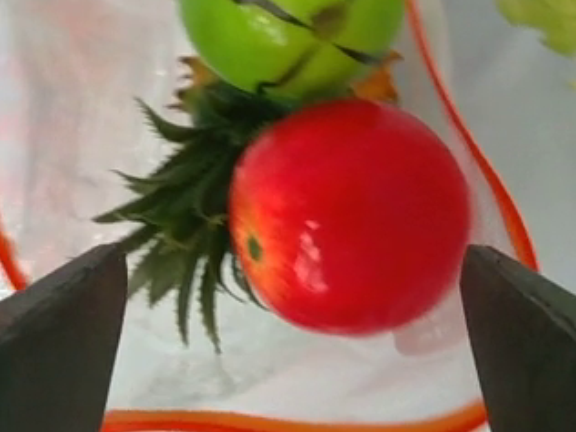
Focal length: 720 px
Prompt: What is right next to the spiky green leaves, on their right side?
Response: A shiny red round object

Prompt: How much distance separates the camera from pixel (263,110) (inches)? Just the number.
Response: 10.6

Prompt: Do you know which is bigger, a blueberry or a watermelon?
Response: A watermelon

Prompt: Could you estimate how far pixel (533,88) is from the camera (inches)? Just the number.
Response: 14.6

Prompt: closest to cam between the red fruit seen at (352,216) and pixel (432,41)?
Response: red fruit seen at (352,216)

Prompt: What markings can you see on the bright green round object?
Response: It has dark stripes running across it.

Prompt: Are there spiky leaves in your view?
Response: Yes, there are.

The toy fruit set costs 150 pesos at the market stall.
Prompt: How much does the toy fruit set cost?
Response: 150 pesos

